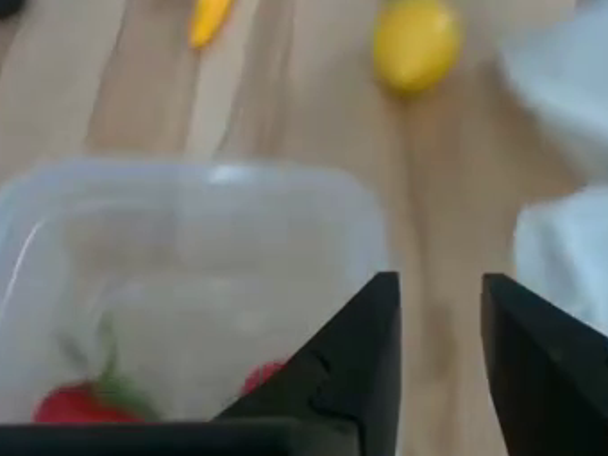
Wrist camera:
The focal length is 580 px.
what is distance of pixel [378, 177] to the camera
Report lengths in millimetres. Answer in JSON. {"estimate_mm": 256}
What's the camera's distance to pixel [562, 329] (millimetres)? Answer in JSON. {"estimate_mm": 78}
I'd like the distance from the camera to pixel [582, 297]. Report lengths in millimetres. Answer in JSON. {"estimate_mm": 213}
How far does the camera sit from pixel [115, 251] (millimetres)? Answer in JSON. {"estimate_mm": 217}
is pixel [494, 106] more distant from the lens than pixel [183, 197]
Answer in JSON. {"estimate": true}
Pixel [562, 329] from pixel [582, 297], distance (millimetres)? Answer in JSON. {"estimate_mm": 154}
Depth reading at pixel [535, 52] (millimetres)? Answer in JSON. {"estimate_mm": 218}
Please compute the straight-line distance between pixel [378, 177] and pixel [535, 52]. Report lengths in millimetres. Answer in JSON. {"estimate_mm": 85}
